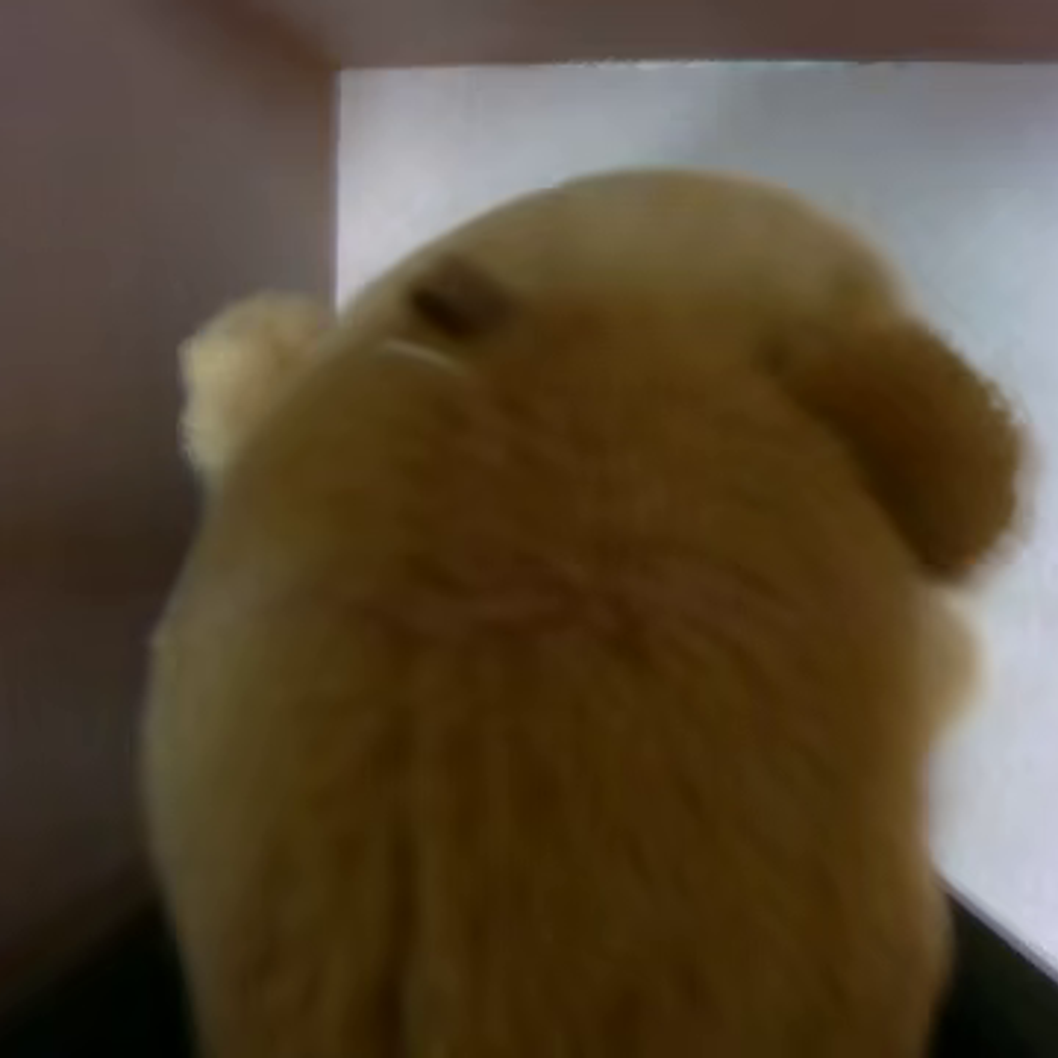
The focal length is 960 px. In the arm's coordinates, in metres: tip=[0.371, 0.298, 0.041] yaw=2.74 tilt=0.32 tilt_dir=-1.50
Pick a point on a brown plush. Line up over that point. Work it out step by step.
Brown plush: at (562, 648)
Going straight down, the gripper lands at: (593, 713)
Gap right in the picture ≈ 0.006 m, after correcting for the viewing angle (in raw pixels, the point is left of the landing spot)
Gap up in the picture ≈ 0.032 m
Picture right, in the arm's axes = (cos(yaw), sin(yaw)) = (cos(2.74), sin(2.74)) = (-0.920, 0.391)
Picture up, in the arm's axes = (-sin(yaw), cos(yaw)) = (-0.391, -0.920)
Move = gap right · picture right + gap up · picture up = 0.006 · (-0.920, 0.391) + 0.032 · (-0.391, -0.920) = (-0.018, -0.027) m
Target = tip + move = (0.371, 0.298) + (-0.018, -0.027) = (0.353, 0.271) m
Distance to move = √((-0.018)² + (-0.027)²) = 0.032 m
Lined up already (within 0.02 m)? 0.032 ≥ 0.02, so no
